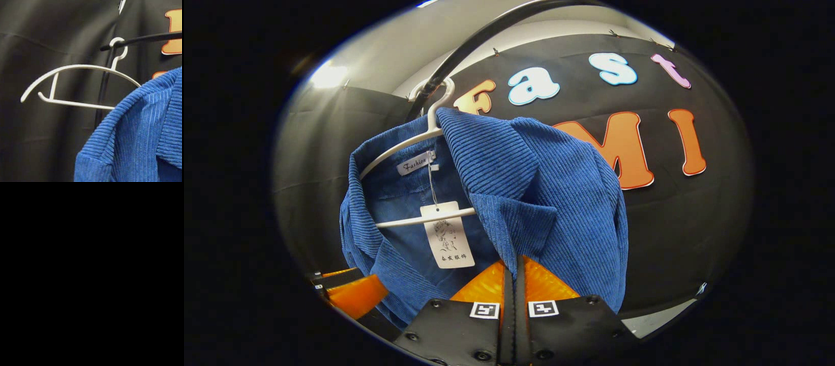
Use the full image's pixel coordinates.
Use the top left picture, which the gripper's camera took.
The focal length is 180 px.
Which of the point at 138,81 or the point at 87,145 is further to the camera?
the point at 138,81

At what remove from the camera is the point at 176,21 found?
75.0 cm

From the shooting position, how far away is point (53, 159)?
71.4 centimetres

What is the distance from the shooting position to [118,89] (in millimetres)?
919

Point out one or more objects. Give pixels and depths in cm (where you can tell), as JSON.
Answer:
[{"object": "empty white hanger", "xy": [74, 83]}, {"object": "blue corduroy jacket", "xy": [173, 137], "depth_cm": 13.5}]

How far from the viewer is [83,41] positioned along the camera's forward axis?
86.5cm

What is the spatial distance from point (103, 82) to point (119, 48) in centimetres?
10.5

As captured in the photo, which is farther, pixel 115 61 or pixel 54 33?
pixel 54 33

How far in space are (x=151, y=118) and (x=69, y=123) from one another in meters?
0.688

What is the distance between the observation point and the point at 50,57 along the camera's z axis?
28.79 inches

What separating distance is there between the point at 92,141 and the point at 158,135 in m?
0.066

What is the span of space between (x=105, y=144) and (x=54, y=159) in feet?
2.106

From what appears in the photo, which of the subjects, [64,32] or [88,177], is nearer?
[88,177]

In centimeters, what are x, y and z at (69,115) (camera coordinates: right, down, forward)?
(-10.3, 11.9, 81.0)

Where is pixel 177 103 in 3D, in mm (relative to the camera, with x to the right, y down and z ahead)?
(76, 12, 141)

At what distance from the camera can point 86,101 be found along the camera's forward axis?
887 millimetres

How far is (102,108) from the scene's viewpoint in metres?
0.406

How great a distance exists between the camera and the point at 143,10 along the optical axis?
0.938 meters
